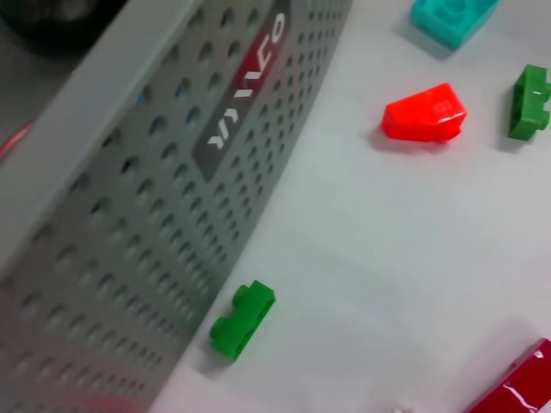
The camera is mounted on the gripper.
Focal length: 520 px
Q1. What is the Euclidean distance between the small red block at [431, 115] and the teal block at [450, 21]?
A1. Straight line: 6.0 centimetres.

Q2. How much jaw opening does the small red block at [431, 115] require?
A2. About 2.3 centimetres across.

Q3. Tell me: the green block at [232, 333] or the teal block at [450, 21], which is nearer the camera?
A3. The green block is nearer.

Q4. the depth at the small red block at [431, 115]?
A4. Maybe 24.0 centimetres.

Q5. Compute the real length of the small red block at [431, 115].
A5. Best guess, 3.5 centimetres.

